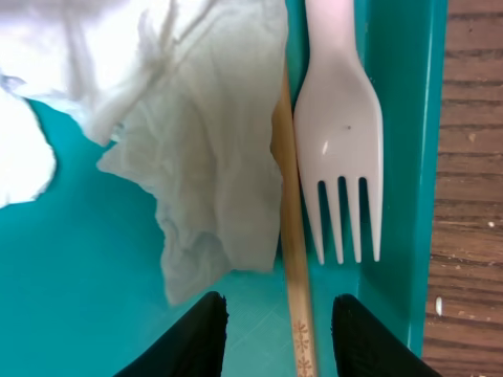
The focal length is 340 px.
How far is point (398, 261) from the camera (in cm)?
10.0
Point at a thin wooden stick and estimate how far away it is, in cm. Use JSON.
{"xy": [293, 251], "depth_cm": 10.3}
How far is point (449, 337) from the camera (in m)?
0.12
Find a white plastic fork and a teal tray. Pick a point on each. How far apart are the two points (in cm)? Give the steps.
White plastic fork: at (339, 157), depth ≈ 9.4 cm
Teal tray: at (72, 293), depth ≈ 11.3 cm
Difference across the image ≈ 9.6 cm
Depth difference = 11.3 - 9.4 = 1.9 cm
Total distance = √(difference across the image² + depth difference²) = √(9.6² + 1.9²) = 9.8 cm
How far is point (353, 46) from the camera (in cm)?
8.7
